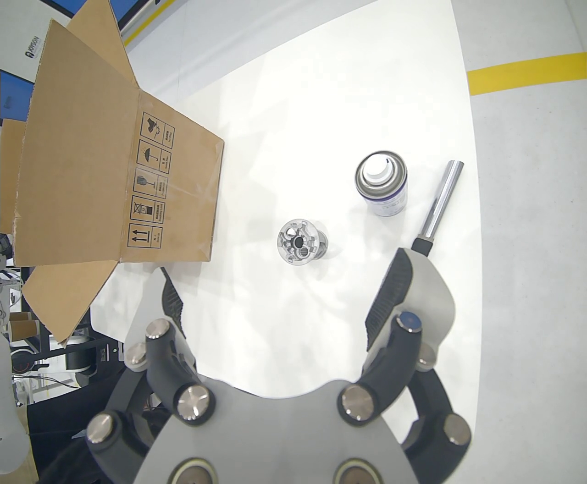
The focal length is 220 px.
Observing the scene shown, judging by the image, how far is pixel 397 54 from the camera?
0.27 meters

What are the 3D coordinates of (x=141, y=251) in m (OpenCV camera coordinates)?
(-0.195, 0.012, 0.297)

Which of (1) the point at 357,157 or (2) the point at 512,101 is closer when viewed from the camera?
(1) the point at 357,157

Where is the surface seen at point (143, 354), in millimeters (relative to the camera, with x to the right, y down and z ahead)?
(-49, 39, 76)

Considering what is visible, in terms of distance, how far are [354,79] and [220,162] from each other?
25.4 centimetres

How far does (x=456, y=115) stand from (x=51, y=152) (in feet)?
1.41

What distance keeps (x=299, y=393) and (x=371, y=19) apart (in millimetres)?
557

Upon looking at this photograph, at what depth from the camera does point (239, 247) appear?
0.40m

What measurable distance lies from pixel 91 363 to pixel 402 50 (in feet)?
7.08

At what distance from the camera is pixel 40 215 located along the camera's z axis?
0.643 feet

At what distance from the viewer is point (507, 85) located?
0.68 meters

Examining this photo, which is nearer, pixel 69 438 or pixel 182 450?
pixel 182 450

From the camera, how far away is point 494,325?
678mm

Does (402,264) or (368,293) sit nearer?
(402,264)

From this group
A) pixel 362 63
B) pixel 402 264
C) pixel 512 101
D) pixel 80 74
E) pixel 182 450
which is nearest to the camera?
pixel 182 450

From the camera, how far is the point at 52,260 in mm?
209

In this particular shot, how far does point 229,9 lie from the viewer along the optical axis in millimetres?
1359

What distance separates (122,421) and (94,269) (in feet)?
1.03

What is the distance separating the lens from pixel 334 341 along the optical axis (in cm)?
30.4

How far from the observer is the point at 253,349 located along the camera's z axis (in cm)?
37.4

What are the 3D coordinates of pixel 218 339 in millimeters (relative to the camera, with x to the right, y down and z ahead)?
(-126, 182, 415)

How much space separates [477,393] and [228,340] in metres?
0.36

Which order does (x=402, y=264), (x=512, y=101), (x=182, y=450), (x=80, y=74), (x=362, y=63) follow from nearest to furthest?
(x=182, y=450) < (x=402, y=264) < (x=80, y=74) < (x=362, y=63) < (x=512, y=101)
